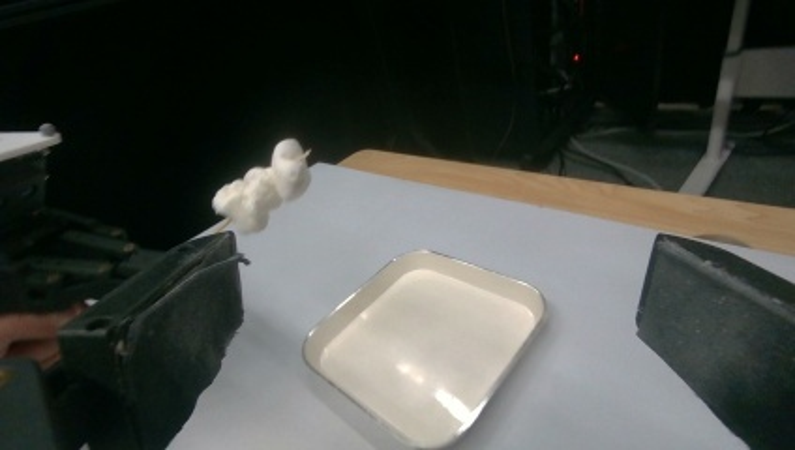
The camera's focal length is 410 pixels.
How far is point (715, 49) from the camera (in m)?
1.555
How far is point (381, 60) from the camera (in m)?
1.551
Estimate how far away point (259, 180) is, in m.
0.196
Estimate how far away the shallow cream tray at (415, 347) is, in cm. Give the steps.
Actual span ≈ 14.4 cm
Opposite edges: (365, 409), (480, 268)
Span in pixels = √((480 − 365)² + (409 − 268)²) = 182 px
Distance from the camera = focal length × actual span ÷ span in pixels = 410 × 14.4 ÷ 182 = 32.4 cm
